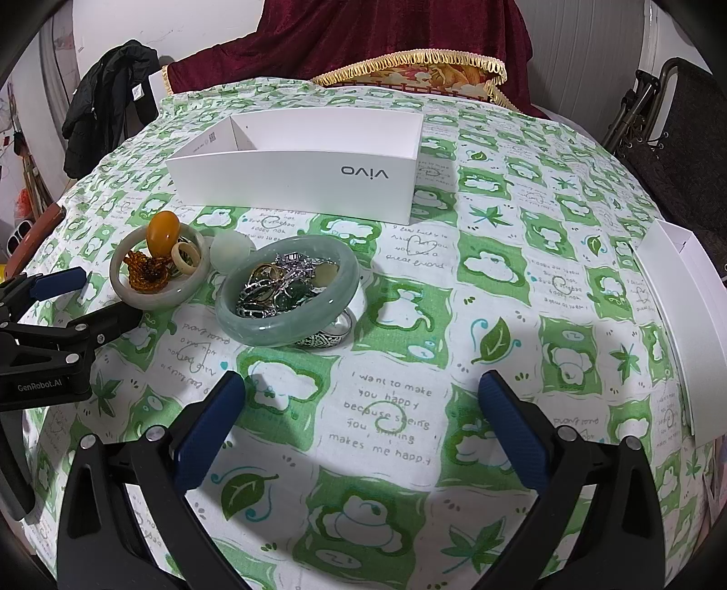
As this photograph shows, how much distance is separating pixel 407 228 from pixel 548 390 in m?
0.12

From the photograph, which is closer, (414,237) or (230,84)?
(414,237)

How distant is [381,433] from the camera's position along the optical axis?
98 millimetres

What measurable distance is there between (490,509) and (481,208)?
18.3 cm

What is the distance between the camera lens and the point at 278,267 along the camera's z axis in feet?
0.45

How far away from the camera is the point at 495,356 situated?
11.6 centimetres

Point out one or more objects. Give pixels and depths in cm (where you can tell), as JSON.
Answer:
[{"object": "greener jade bangle", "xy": [282, 327]}, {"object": "white open cardboard box", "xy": [296, 181], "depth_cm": 15.6}]

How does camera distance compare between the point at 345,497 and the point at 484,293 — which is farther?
the point at 484,293

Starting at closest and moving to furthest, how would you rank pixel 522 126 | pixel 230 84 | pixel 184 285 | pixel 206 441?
1. pixel 206 441
2. pixel 184 285
3. pixel 522 126
4. pixel 230 84

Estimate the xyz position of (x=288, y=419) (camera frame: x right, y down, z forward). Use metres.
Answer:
(-0.029, 0.049, 0.101)

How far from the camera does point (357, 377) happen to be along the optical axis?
4.43 inches

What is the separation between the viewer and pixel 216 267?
0.15 metres

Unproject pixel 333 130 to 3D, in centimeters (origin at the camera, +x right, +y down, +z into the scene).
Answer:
(-2.4, -14.4, 20.8)

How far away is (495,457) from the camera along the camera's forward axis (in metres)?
0.09

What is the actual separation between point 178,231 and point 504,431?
198 mm

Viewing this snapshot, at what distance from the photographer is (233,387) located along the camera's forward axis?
0.10 metres

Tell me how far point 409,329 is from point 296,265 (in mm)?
63

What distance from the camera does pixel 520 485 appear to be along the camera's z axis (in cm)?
7.9
